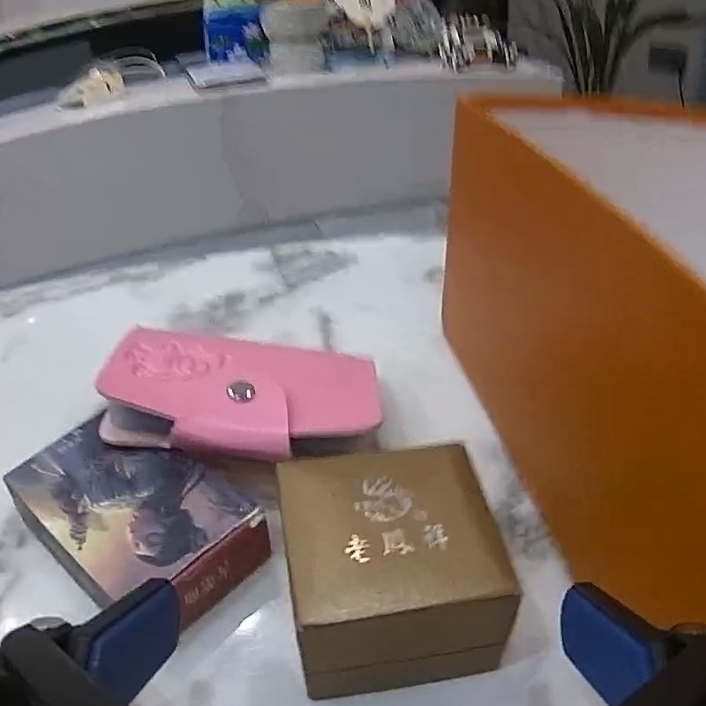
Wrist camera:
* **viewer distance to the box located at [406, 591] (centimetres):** 17.0
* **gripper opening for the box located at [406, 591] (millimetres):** 60
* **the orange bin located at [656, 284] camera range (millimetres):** 149
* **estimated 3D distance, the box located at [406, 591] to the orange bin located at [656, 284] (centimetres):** 10.1
